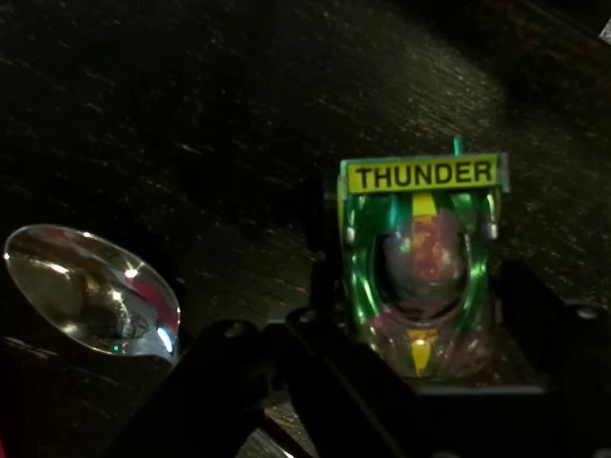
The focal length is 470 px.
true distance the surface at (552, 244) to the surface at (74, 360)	0.21 meters.
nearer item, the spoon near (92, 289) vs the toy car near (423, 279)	The toy car.
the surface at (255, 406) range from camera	0.12 meters.
